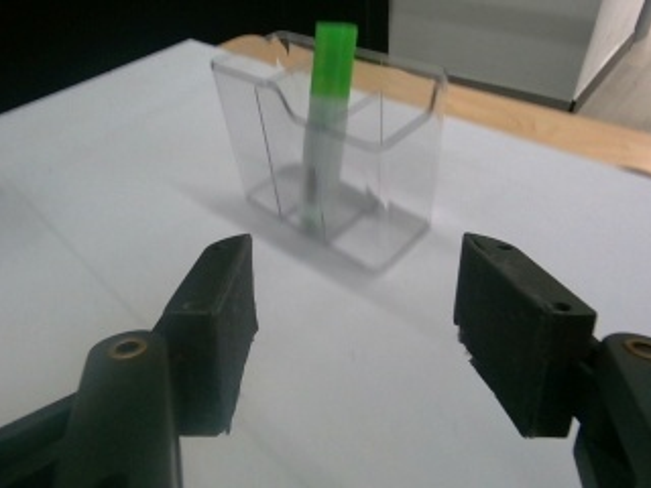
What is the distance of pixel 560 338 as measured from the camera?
0.071 meters

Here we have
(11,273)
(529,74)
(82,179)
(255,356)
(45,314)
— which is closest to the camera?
(255,356)

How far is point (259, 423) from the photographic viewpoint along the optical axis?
197mm

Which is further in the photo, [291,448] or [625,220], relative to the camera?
[625,220]

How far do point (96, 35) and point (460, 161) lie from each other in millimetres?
903

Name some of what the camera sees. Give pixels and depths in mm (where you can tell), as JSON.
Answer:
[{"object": "clear plastic holder", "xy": [334, 165]}, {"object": "green-capped marker", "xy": [330, 104], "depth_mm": 265}]

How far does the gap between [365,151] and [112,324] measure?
0.167m

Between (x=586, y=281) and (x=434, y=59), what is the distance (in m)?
1.727

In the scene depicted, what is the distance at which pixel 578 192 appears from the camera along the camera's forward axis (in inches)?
11.65

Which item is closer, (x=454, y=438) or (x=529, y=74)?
(x=454, y=438)

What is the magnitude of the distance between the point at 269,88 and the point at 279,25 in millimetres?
1222

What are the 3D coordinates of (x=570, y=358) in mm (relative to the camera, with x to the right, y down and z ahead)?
(40, 19, 72)

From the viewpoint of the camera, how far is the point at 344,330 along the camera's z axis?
23.1 cm

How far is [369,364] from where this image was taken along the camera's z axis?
0.215 metres

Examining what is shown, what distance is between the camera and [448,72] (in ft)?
5.768

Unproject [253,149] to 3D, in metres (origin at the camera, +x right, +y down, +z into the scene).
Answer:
(-0.045, -0.059, 0.276)

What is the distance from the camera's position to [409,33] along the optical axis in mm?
1754

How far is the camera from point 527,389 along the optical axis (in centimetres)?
7.7
